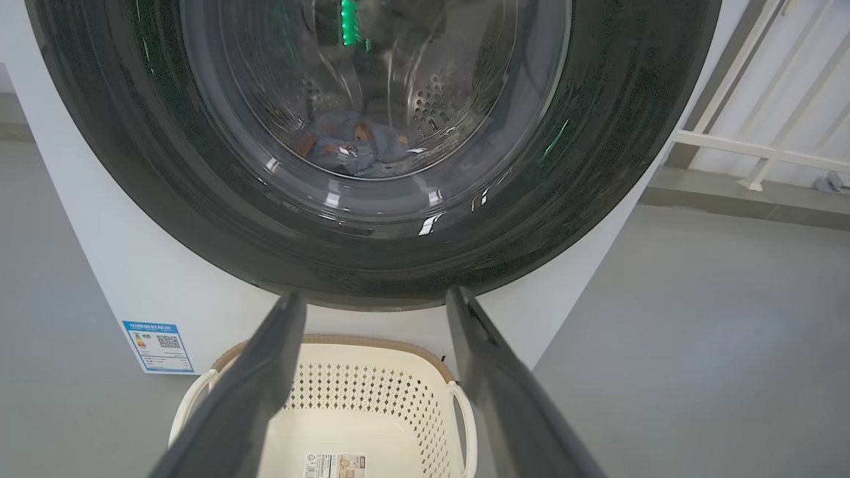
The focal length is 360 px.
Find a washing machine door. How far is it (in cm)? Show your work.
Position in the image: (136, 163)
Endpoints: (88, 144), (662, 144)
Size in the image = 662 - 88 = 574 px
Real size: about 46.9 cm
Depth = focal length * real size / size in the image = 360 * 46.9 / 574 = 29.4 cm
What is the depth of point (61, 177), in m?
0.33
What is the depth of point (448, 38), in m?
0.29
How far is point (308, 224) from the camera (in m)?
0.36
